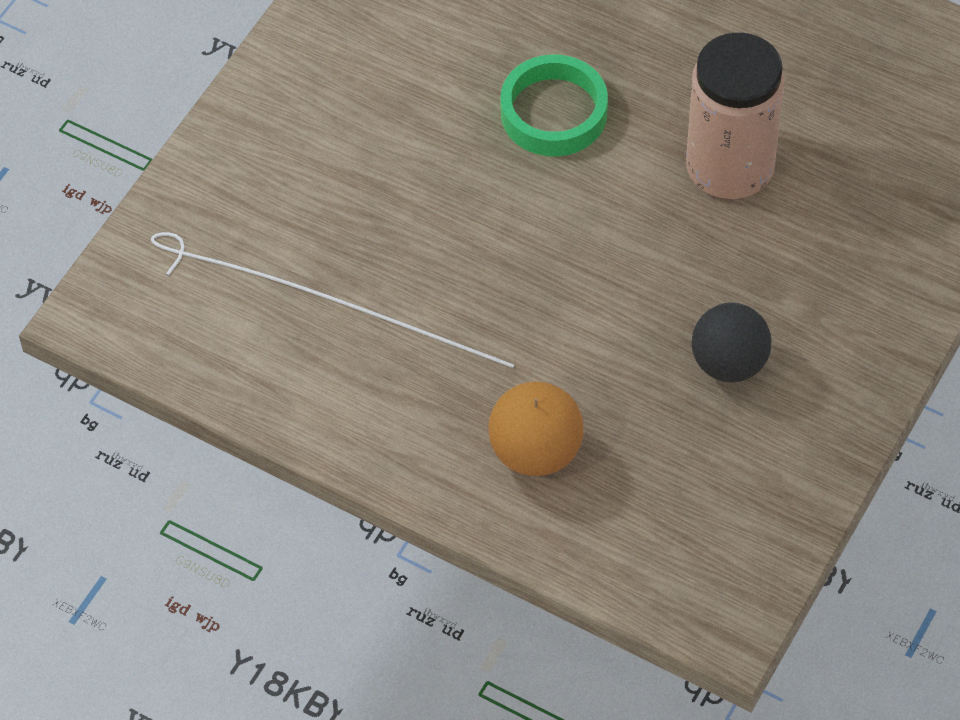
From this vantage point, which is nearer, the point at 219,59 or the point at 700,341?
the point at 700,341

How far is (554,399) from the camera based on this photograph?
2.432m

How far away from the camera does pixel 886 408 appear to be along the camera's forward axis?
250.3cm

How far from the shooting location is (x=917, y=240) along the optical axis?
259.2cm

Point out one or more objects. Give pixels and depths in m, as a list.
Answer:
- ball [731,342]: 2.467 m
- jar [734,115]: 2.509 m

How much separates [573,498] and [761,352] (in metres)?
0.197

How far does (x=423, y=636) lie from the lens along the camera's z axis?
316.6 centimetres

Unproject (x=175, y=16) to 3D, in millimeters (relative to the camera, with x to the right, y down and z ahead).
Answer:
(-367, -414, 3610)

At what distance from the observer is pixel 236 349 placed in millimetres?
2544

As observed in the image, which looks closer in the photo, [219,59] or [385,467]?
[385,467]

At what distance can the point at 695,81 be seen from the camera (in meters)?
2.525

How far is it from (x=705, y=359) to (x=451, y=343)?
8.64 inches

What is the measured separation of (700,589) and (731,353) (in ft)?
0.655

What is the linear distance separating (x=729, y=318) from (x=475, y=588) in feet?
2.629

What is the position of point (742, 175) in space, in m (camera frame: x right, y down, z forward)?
(0.226, -0.159, 2.582)

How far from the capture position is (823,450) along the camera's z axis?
248.3 cm

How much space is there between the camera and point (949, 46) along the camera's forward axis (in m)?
2.703

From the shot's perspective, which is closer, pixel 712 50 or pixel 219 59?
pixel 712 50
